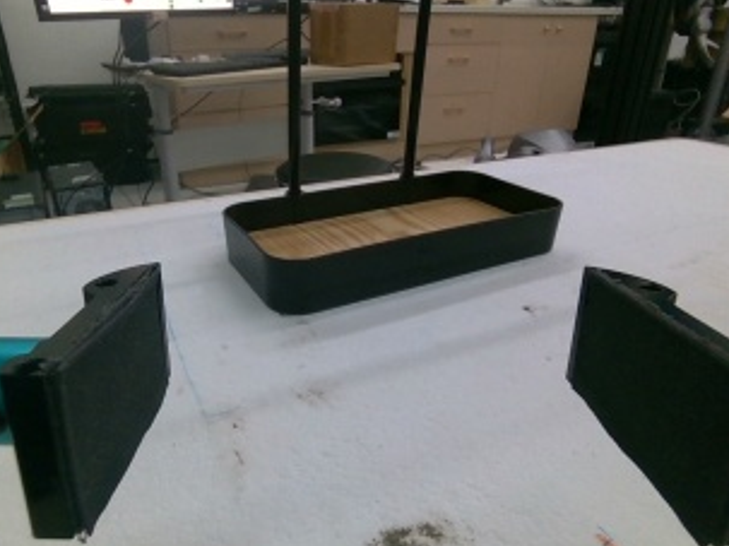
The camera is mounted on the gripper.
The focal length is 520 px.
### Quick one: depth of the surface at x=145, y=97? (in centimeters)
The depth is 239.4 cm.

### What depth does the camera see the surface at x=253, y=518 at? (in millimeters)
Maybe 154 mm.

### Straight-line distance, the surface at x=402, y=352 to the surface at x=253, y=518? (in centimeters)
They're about 10.3 cm apart.

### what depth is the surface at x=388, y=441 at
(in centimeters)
I'd say 18.6 cm.

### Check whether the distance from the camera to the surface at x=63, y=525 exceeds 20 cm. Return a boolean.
false

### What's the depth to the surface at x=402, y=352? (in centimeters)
23.6 cm.

